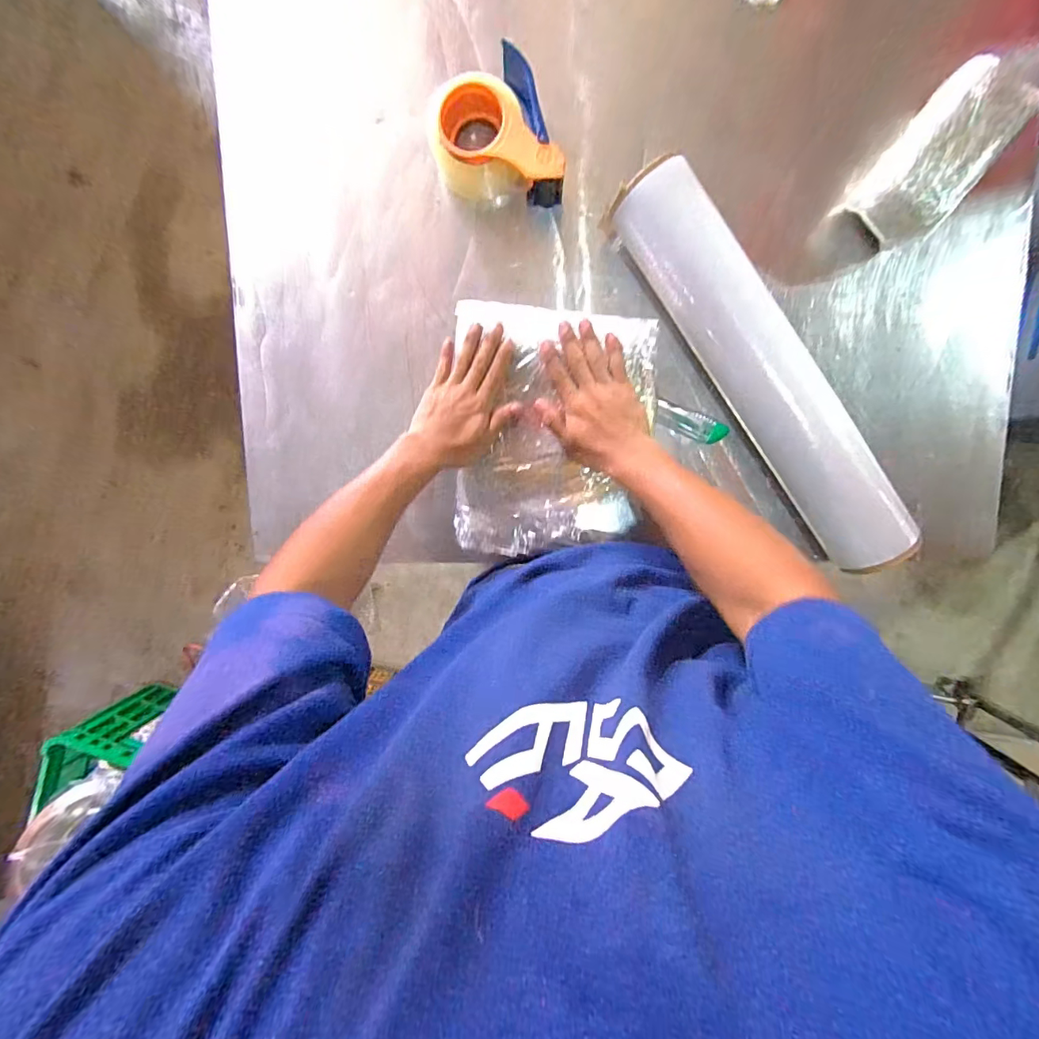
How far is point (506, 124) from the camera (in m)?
0.532
